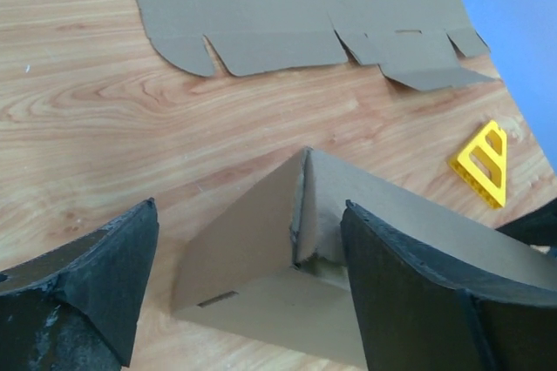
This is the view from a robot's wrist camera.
- forward distance from the fingertips along the gripper's axis to the cardboard near 283,7: 359 mm
- the cardboard near 283,7 lateral side relative to the gripper: right
